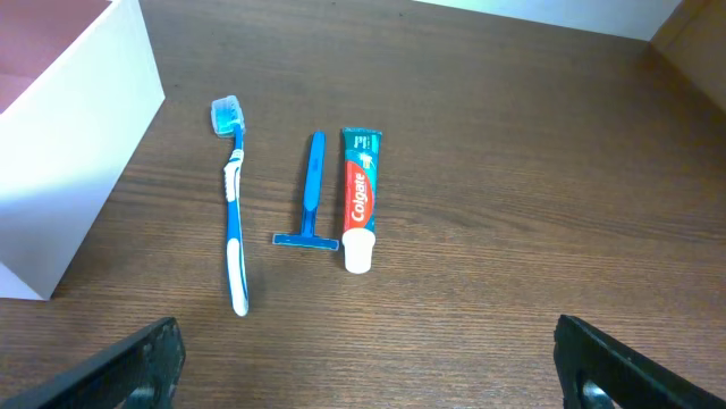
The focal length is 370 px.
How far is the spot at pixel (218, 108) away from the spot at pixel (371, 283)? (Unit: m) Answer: 0.193 m
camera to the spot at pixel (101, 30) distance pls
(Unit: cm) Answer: 21.7 cm
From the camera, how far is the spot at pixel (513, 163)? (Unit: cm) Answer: 35.0 cm
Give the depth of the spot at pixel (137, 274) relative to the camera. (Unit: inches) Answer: 8.7 in
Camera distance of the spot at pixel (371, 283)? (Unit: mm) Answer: 245 mm
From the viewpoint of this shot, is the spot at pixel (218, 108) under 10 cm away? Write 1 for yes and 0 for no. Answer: 0
